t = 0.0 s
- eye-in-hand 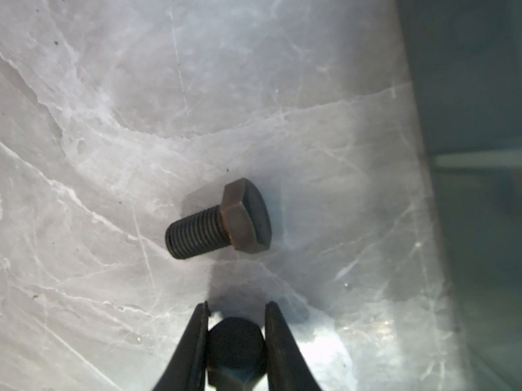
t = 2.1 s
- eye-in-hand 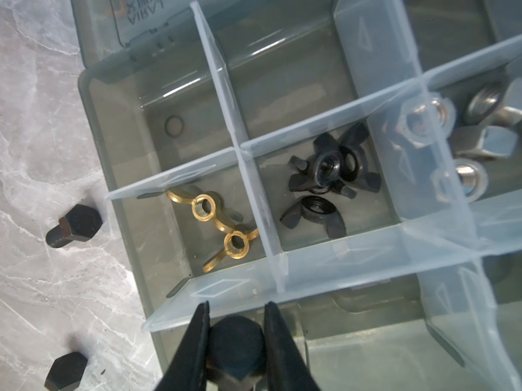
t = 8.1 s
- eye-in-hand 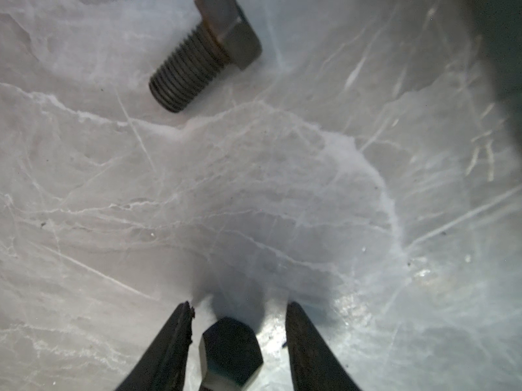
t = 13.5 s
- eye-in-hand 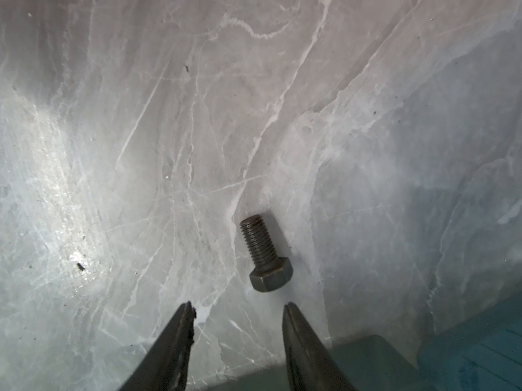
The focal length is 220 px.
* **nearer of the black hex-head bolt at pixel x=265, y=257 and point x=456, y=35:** the black hex-head bolt at pixel x=265, y=257
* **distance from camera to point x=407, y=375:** 14.3 cm
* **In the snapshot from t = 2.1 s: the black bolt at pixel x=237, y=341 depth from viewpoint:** 7.9 cm
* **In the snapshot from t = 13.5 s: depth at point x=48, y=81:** 11.5 cm
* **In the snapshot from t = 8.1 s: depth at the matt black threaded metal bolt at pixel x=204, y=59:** 7.0 cm
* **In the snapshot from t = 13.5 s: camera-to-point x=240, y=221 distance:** 14.5 cm
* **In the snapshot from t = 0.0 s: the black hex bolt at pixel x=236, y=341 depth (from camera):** 8.9 cm
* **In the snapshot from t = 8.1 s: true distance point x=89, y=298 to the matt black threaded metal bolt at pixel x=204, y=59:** 12.4 cm
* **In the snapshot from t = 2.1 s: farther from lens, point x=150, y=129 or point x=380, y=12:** point x=150, y=129
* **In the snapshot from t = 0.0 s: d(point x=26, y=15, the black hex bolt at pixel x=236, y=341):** 17.1 cm
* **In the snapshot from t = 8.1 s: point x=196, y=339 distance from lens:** 10.7 cm
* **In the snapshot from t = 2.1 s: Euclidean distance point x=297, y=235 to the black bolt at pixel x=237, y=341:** 8.1 cm
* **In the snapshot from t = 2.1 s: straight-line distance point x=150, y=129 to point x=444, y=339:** 21.6 cm
